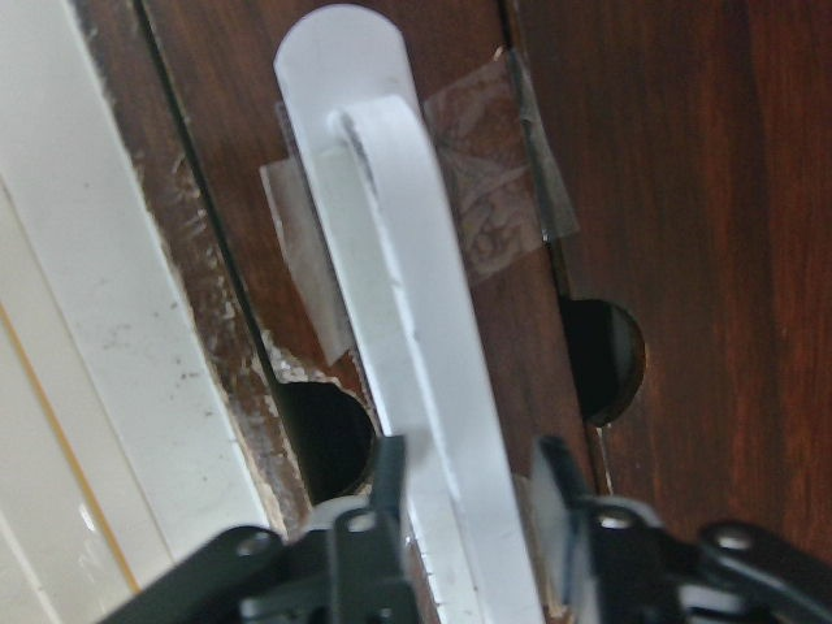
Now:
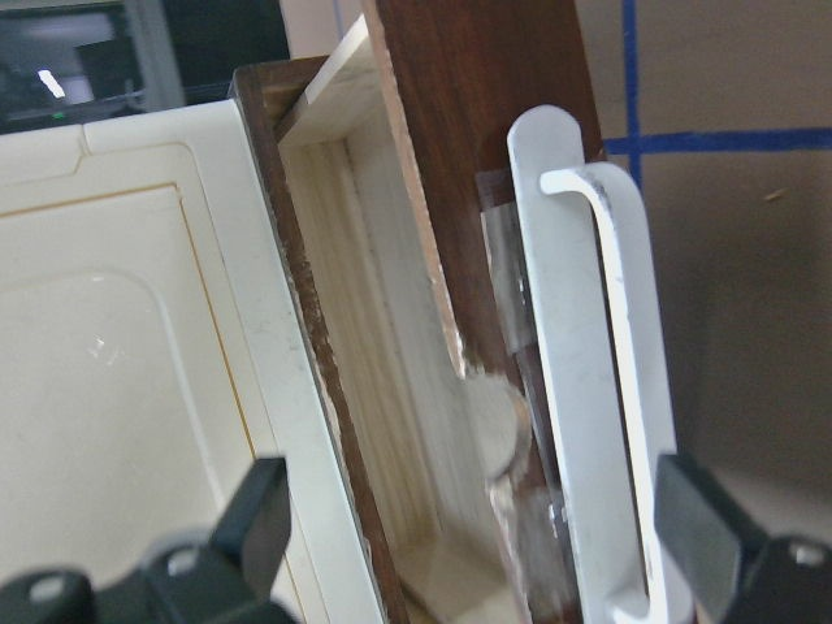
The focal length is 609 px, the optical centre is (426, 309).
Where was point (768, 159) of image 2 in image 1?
out of view
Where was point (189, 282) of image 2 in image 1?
out of view
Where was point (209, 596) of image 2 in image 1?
on the gripper
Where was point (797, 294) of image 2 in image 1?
out of view
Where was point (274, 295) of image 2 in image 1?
[139, 273]
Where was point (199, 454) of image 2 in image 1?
[21, 575]
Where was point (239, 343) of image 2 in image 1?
[73, 373]
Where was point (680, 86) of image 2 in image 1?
out of view
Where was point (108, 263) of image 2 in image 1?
out of view
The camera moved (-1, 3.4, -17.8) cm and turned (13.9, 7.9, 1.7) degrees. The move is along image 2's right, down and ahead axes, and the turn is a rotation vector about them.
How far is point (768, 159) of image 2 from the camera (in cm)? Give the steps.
Same point in image 1: out of view, so can't triangulate
Depth: about 28.0 cm
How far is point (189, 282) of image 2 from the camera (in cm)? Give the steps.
Same point in image 1: out of view, so can't triangulate
Depth: about 29.4 cm
